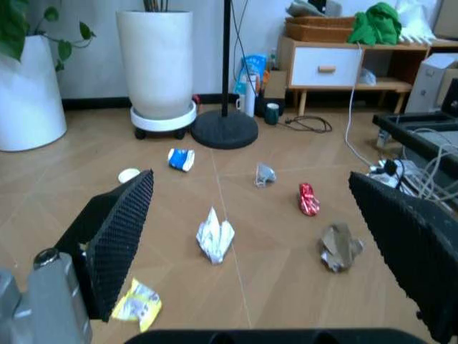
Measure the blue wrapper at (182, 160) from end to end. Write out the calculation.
True size ≈ 12.0 cm
Endpoints: (168, 159), (193, 161)
Size in pixels = √((193 - 168)² + (161 - 159)²) = 25 px
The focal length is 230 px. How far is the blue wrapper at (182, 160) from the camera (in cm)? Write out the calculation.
Distance from the camera = focal length · true size / size in pixels = 230 · 12.0 / 25 = 110.4 cm
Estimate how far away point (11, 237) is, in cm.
78.3
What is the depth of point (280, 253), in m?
0.773
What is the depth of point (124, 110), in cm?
166.3
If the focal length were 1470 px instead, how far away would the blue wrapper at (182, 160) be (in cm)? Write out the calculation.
Distance from the camera = focal length · true size / size in pixels = 1470 · 12.0 / 25 = 705.6 cm
